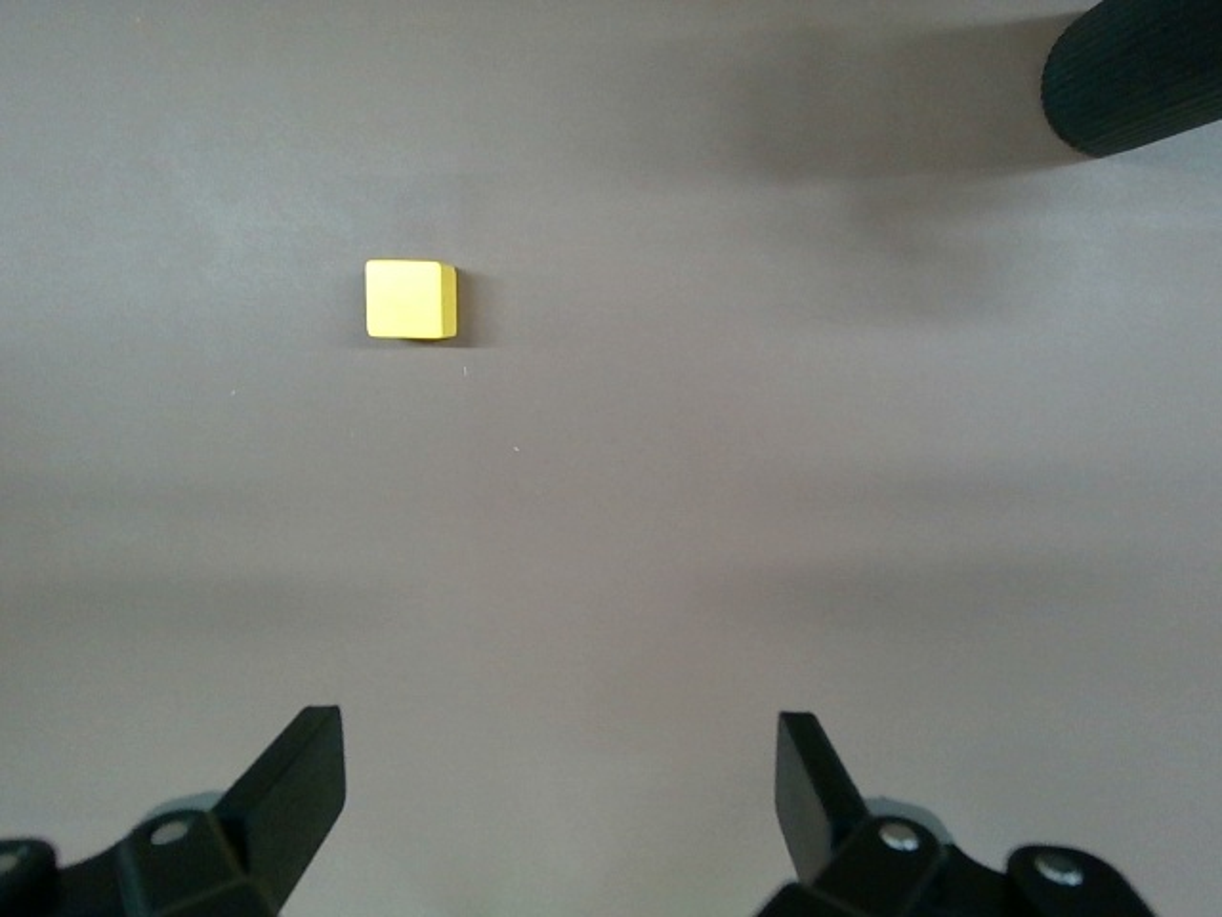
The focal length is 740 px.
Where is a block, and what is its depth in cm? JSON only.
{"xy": [409, 295], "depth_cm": 47.3}
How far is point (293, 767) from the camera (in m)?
0.126
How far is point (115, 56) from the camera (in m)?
0.497
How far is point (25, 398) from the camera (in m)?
0.542
